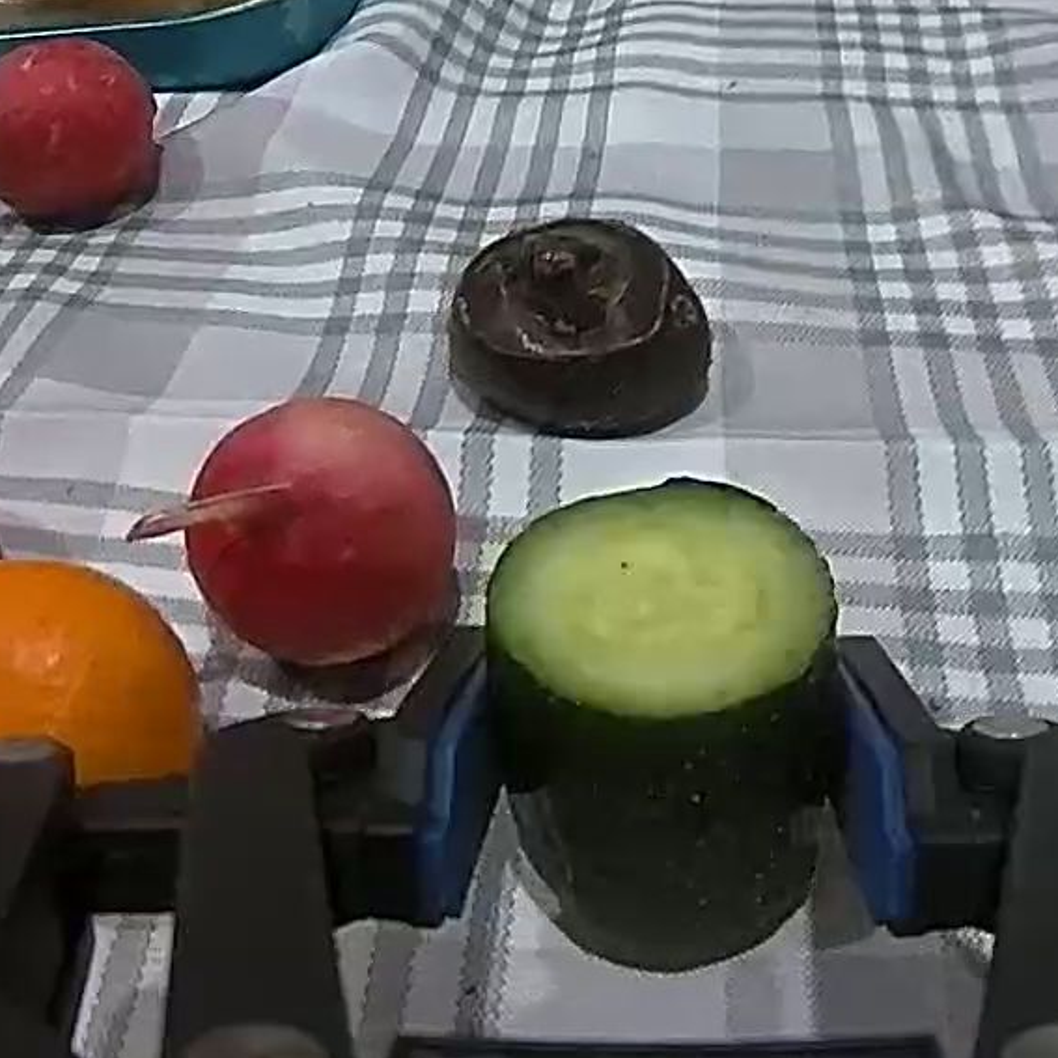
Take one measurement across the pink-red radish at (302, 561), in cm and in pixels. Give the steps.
Actual size ≈ 3.6 cm
Edges: (225, 633), (426, 446)
Apparent size = √((426 - 225)² + (633 - 446)²) = 275 px
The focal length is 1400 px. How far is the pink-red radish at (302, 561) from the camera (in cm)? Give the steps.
Depth = focal length × actual size / apparent size = 1400 × 3.6 / 275 = 18.3 cm
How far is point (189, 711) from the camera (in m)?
0.153
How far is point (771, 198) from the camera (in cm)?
28.6
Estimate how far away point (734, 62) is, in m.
0.336
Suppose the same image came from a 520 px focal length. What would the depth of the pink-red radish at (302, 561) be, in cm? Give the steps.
Depth = focal length × actual size / apparent size = 520 × 3.6 / 275 = 6.8 cm
